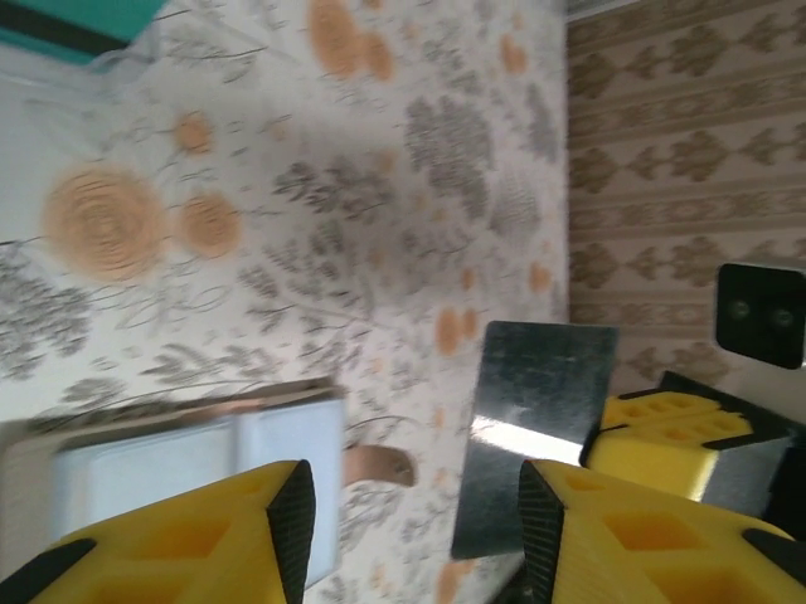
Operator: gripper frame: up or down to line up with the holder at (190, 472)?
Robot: down
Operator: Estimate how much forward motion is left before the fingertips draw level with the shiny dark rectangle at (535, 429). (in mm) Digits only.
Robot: 60
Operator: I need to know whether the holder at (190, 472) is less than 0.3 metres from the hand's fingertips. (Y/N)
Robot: Y
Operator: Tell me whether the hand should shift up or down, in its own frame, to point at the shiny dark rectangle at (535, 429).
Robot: down
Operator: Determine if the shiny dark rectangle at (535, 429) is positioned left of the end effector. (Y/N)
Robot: N
